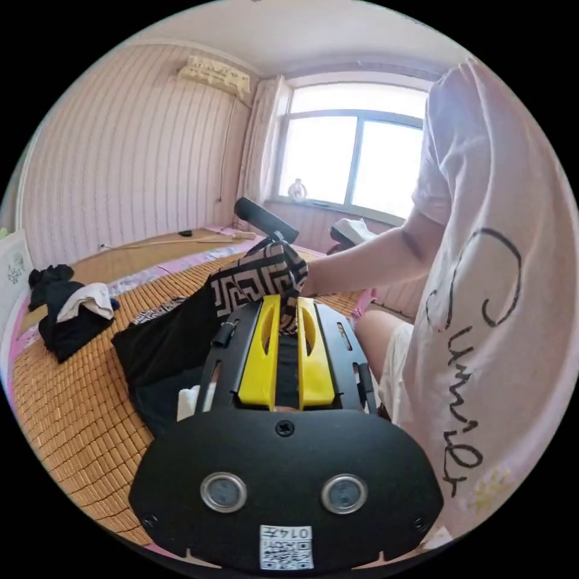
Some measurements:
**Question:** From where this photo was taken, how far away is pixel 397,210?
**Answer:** It's roughly 1.511 metres from the lens.

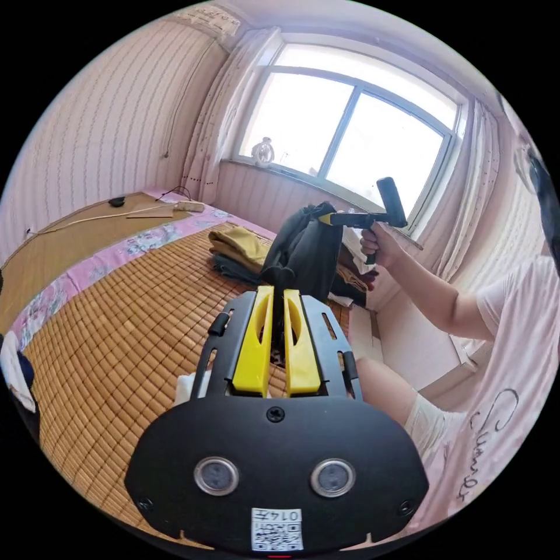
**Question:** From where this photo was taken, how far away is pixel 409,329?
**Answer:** It's roughly 1.142 metres from the lens.

